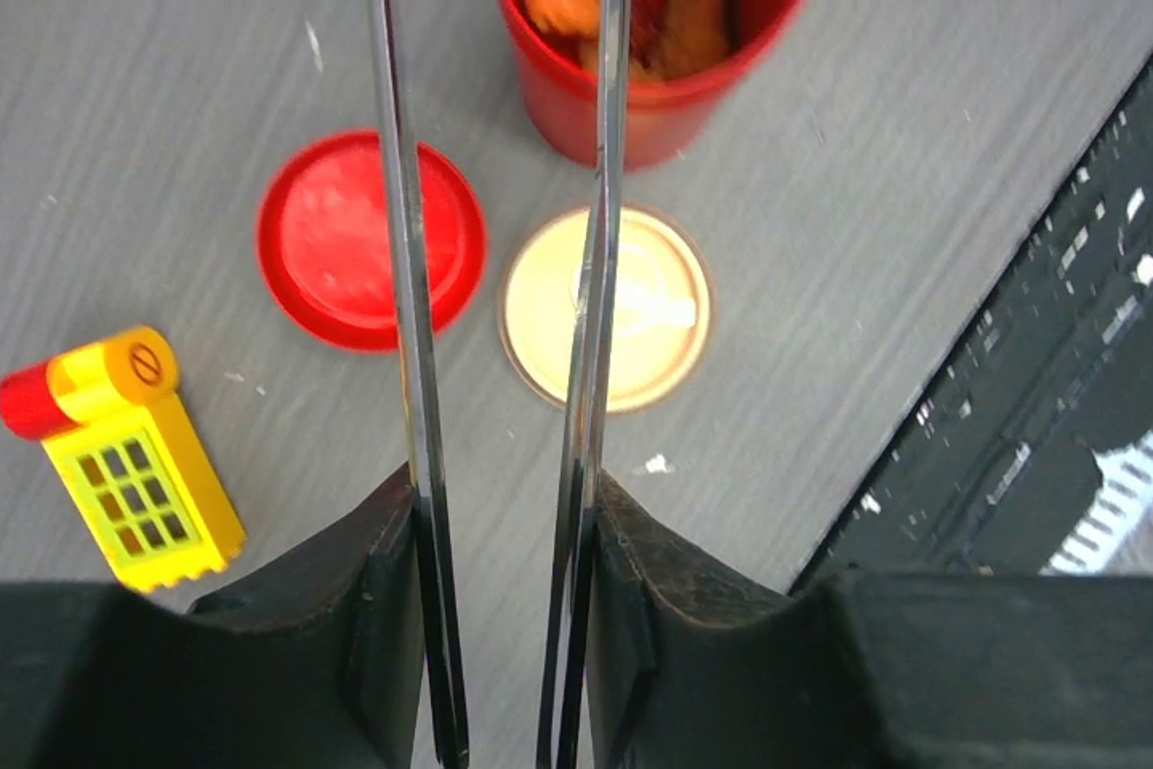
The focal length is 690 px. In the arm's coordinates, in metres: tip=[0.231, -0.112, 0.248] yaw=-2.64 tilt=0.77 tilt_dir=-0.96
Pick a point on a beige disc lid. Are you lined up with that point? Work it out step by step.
Beige disc lid: pixel (662, 305)
Where the gripper would land if lowered straight down: (551, 378)
Gap right in the picture ≈ 0.057 m
Gap up in the picture ≈ 0.039 m
Picture right, in the arm's axes = (cos(yaw), sin(yaw)) = (cos(-2.64), sin(-2.64)) = (-0.877, -0.481)
Picture up, in the arm's axes = (-sin(yaw), cos(yaw)) = (0.481, -0.877)
Move = gap right × picture right + gap up × picture up = 0.057 × (-0.877, -0.481) + 0.039 × (0.481, -0.877) = (-0.031, -0.062) m
Goal = tip + move = (0.231, -0.112) + (-0.031, -0.062) = (0.200, -0.174) m
Distance to move = √((-0.031)² + (-0.062)²) = 0.069 m
Lined up (within 0.02 m)? 0.069 ≥ 0.02, so no
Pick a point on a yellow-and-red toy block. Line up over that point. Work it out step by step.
Yellow-and-red toy block: pixel (92, 404)
Where the gripper would land if lowered straight down: (551, 378)
Gap right in the picture ≈ -0.231 m
Gap up in the picture ≈ -0.011 m
Picture right, in the arm's axes = (cos(yaw), sin(yaw)) = (cos(-2.64), sin(-2.64)) = (-0.877, -0.481)
Picture up, in the arm's axes = (-sin(yaw), cos(yaw)) = (0.481, -0.877)
Move = gap right × picture right + gap up × picture up = -0.231 × (-0.877, -0.481) + (-0.011) × (0.481, -0.877) = (0.197, 0.121) m
Goal = tip + move = (0.231, -0.112) + (0.197, 0.121) = (0.428, 0.009) m
Distance to move = √(0.197² + 0.121²) = 0.231 m
Lined up before the move (within 0.02 m)? 0.231 ≥ 0.02, so no
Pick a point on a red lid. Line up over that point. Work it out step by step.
Red lid: pixel (322, 215)
Where the gripper would land if lowered straight down: (551, 378)
Gap right in the picture ≈ -0.112 m
Gap up in the picture ≈ 0.082 m
Picture right, in the arm's axes = (cos(yaw), sin(yaw)) = (cos(-2.64), sin(-2.64)) = (-0.877, -0.481)
Picture up, in the arm's axes = (-sin(yaw), cos(yaw)) = (0.481, -0.877)
Move = gap right × picture right + gap up × picture up = -0.112 × (-0.877, -0.481) + 0.082 × (0.481, -0.877) = (0.138, -0.018) m
Goal = tip + move = (0.231, -0.112) + (0.138, -0.018) = (0.369, -0.130) m
Distance to move = √(0.138² + (-0.018)²) = 0.139 m
Lined up before the move (within 0.02 m)? 0.139 ≥ 0.02, so no
